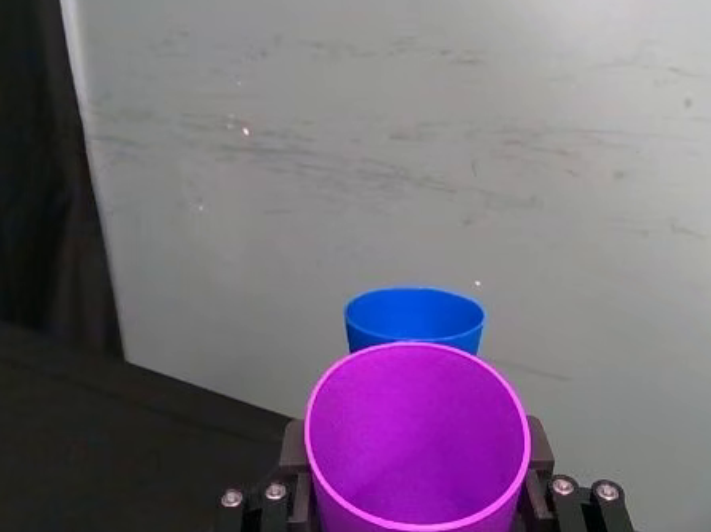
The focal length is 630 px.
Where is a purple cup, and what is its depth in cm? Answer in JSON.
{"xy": [416, 427], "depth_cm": 17.3}
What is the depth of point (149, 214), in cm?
93.7
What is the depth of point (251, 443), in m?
0.48
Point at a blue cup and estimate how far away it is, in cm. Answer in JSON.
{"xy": [384, 316], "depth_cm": 31.1}
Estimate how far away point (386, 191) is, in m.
0.72
